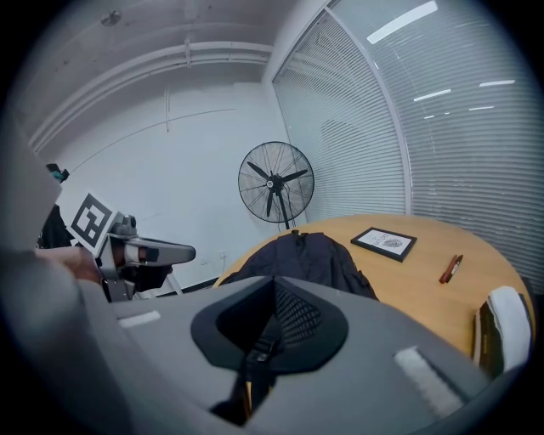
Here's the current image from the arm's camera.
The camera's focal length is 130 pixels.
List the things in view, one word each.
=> fan, table, frame, pens, blinds, wall
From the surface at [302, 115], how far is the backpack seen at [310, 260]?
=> Around 51.5 in.
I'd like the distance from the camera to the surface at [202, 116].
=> Around 47.5 in.
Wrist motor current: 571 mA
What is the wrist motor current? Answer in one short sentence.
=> The wrist motor current is 571 mA.
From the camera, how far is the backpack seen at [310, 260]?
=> Around 14.1 in.
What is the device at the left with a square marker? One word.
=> Gripper
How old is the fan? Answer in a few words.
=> Can't tell from the photo.
